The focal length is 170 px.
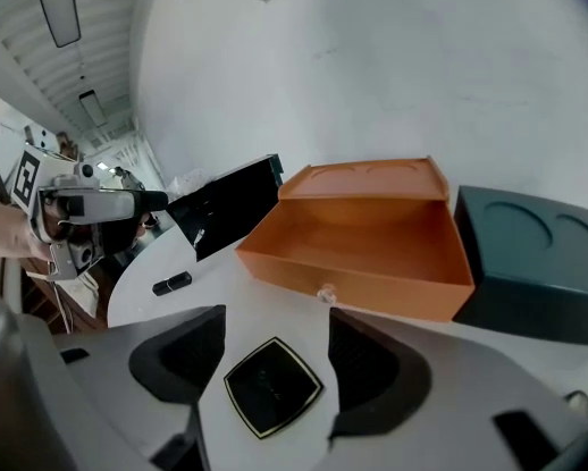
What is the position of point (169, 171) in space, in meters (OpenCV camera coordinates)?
(-1.622, -0.836, 1.848)

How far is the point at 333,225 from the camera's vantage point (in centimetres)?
28.2

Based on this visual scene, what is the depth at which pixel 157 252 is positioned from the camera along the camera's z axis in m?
0.40

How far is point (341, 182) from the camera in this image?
0.27m

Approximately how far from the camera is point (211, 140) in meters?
0.75

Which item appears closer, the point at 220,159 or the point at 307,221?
the point at 307,221

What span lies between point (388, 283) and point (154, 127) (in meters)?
2.33

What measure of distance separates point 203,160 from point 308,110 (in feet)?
2.78

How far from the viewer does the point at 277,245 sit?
27.1cm

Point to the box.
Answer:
(388, 293)

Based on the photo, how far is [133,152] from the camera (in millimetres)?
2856

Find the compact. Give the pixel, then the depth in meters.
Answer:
[273,388], 0.110 meters

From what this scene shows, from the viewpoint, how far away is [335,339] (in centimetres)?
8.3

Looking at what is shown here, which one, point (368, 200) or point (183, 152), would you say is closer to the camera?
point (368, 200)

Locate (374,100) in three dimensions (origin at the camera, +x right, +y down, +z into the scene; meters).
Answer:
(0.165, -0.264, 0.276)

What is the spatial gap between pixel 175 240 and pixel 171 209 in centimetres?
21.3

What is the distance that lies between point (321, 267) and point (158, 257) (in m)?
0.44

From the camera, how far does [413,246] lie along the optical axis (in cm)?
19.6

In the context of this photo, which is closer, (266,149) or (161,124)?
(266,149)
